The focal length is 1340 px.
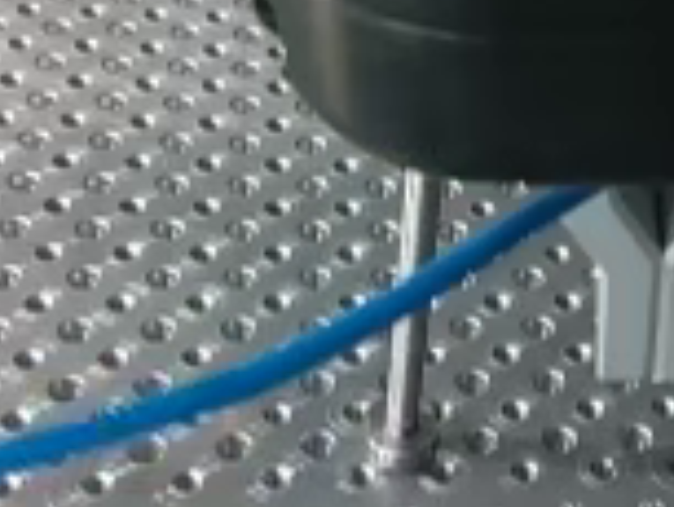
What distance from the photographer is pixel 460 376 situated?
348 millimetres

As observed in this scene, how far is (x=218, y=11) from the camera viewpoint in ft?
1.550

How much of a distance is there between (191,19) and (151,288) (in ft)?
0.434

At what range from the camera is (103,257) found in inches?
14.88

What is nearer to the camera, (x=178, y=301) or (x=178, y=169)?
(x=178, y=301)

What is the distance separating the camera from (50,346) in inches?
13.89

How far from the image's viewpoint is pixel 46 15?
1.525 feet

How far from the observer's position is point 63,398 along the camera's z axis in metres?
0.340

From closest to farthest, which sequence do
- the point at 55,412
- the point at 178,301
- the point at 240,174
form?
the point at 55,412 → the point at 178,301 → the point at 240,174

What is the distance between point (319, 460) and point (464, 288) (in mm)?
72

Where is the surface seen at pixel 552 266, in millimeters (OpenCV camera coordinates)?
(61, 4, 379)

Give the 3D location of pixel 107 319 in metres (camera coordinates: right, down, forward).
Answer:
(-0.058, 0.017, 0.359)

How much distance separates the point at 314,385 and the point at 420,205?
84 millimetres

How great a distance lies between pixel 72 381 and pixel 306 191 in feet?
0.314

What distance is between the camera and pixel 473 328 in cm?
36.3

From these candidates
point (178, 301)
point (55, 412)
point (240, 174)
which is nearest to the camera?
point (55, 412)

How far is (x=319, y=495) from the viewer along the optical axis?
31.7 centimetres

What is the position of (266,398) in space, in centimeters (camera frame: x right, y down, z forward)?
(-1.7, 3.6, 34.0)

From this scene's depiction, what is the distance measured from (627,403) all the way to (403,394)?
0.065 meters

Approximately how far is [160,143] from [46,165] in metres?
0.033

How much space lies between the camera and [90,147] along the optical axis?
41.3cm

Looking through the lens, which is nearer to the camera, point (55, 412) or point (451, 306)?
point (55, 412)

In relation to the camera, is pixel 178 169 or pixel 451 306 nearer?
pixel 451 306
